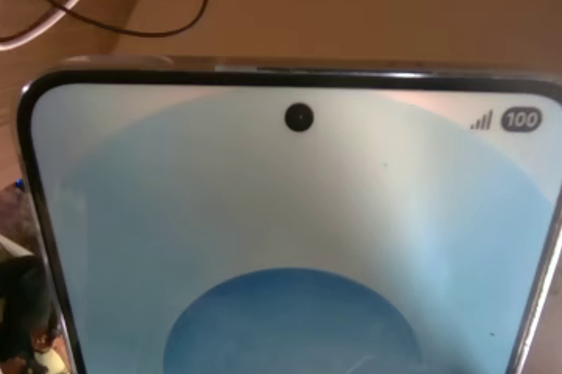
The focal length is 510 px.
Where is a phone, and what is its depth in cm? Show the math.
Position in the image: (301, 220)
Edge pixels: (59, 305), (539, 305)
Span in pixels = 539 − 59 = 480 px
Physical span ≈ 6.9 cm
Depth = focal length × physical span ÷ span in pixels = 510 × 6.9 ÷ 480 = 7.3 cm
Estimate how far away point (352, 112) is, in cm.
6.1
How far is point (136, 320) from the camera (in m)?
0.074
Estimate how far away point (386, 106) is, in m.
0.061
